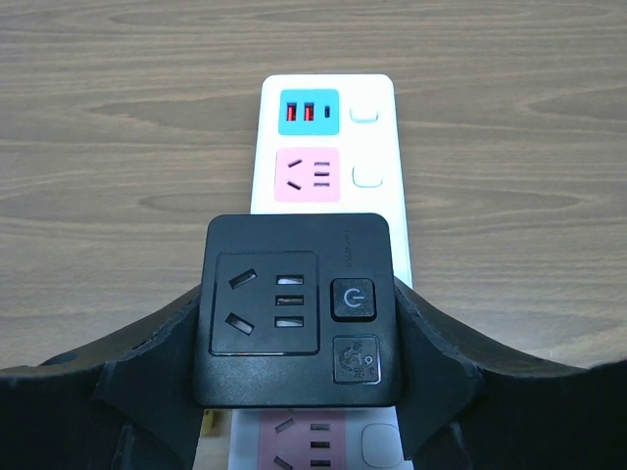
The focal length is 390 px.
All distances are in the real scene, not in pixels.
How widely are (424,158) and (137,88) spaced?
177 mm

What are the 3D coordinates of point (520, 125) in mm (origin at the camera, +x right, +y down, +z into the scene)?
(117, -63, 218)

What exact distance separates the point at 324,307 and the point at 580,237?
156mm

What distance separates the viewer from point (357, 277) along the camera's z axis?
112 millimetres

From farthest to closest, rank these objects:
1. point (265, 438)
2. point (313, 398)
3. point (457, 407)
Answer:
1. point (265, 438)
2. point (313, 398)
3. point (457, 407)

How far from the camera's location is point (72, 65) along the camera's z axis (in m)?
0.244

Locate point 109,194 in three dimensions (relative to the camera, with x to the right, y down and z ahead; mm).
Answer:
(-112, -24, 209)

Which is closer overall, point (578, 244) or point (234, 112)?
point (578, 244)

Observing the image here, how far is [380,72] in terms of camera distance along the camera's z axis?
0.235 metres

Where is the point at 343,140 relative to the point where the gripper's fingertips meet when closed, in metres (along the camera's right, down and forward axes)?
(0.019, -0.066, 0.036)

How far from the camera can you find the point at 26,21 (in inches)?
10.23

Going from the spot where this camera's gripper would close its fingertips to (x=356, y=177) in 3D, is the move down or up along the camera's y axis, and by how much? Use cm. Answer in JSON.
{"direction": "up", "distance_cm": 4.6}

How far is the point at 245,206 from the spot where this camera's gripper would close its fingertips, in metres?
0.073

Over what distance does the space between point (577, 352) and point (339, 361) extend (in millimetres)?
133

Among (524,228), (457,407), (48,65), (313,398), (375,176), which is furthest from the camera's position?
(48,65)

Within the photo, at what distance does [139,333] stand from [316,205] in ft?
0.316

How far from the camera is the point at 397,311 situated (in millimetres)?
117

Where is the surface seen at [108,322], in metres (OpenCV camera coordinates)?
(-0.099, 0.041, 0.184)

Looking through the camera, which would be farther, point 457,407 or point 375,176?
point 375,176

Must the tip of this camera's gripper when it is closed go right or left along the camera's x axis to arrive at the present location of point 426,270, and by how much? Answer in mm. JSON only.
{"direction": "right", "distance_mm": 59}

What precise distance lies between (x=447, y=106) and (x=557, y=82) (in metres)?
0.070

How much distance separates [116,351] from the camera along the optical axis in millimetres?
82

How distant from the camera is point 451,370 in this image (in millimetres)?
74

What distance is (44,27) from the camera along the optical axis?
257mm

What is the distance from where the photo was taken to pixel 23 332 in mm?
183

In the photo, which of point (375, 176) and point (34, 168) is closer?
point (375, 176)

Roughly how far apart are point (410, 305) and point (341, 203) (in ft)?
0.234
